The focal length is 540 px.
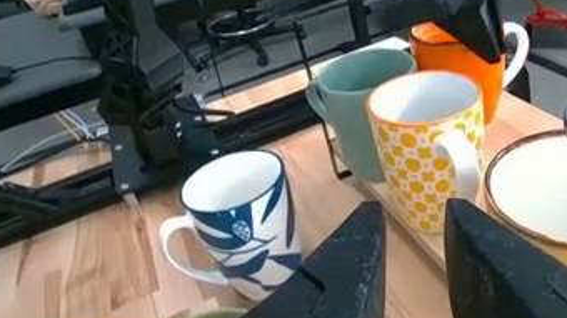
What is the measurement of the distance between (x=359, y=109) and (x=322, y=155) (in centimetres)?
20.6

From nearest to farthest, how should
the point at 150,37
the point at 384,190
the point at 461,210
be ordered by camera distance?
the point at 461,210
the point at 384,190
the point at 150,37

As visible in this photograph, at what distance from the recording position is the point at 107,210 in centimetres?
66.6

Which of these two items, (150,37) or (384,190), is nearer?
(384,190)

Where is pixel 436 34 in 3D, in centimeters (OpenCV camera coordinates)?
(13.3, -10.9, 45.2)

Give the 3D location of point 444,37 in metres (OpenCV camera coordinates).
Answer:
(0.139, -0.105, 0.446)

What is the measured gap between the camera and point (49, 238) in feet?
2.125

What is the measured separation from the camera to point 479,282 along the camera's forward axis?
3.13 inches

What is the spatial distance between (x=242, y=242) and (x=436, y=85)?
0.628 feet

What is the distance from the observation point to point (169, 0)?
906 mm

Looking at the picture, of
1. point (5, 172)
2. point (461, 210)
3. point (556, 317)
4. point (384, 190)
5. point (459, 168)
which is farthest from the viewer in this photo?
point (5, 172)

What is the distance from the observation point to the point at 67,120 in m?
0.942

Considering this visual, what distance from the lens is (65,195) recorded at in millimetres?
679

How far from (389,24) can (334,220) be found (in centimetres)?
24.0

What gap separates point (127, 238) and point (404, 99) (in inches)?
13.80

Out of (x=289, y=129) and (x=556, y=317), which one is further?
(x=289, y=129)

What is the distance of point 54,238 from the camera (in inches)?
25.39

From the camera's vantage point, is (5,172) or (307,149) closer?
(307,149)

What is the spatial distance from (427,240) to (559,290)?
361 millimetres

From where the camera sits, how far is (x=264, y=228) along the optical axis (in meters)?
0.425

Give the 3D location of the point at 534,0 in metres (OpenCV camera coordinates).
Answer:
(1.519, -0.961, 3.043)

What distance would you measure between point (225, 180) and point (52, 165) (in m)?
0.420

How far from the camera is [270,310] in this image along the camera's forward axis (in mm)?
64
